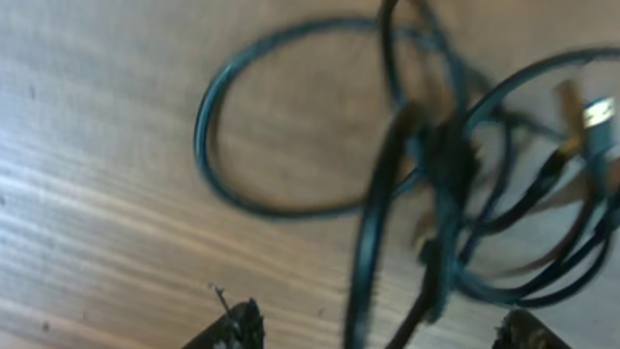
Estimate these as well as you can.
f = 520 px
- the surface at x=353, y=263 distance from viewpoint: 11.8 in
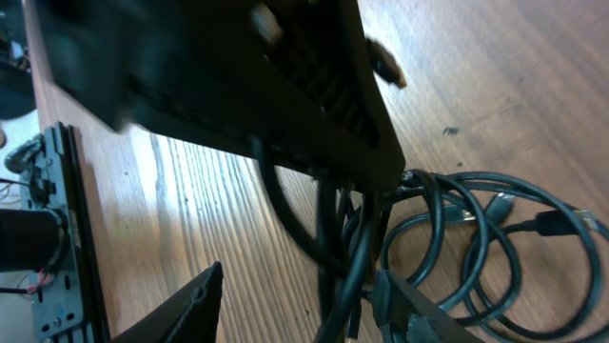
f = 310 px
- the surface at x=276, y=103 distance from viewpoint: 2.7 in
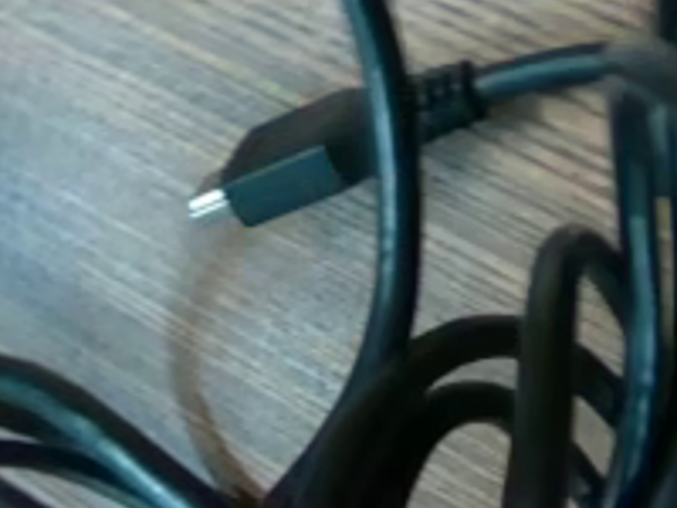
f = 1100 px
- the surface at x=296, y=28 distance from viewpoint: 7.2 in
